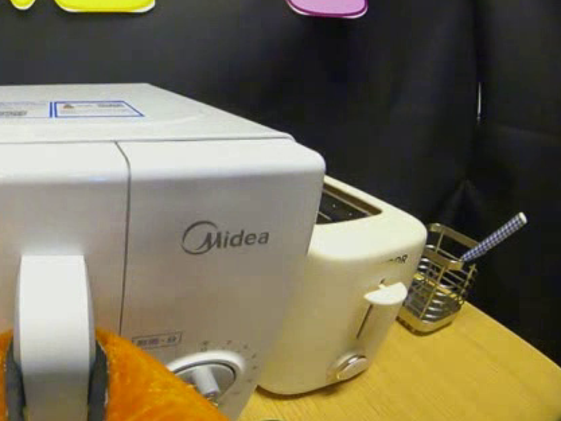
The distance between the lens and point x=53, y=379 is 0.098 metres.
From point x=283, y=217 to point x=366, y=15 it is 0.647 metres.
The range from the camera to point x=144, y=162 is 0.119 metres.
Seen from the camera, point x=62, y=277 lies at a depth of 0.109 metres.
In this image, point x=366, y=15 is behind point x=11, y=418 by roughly 0.590 metres.
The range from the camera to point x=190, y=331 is 0.153 metres.
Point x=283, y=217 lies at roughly 0.151 metres from the camera.
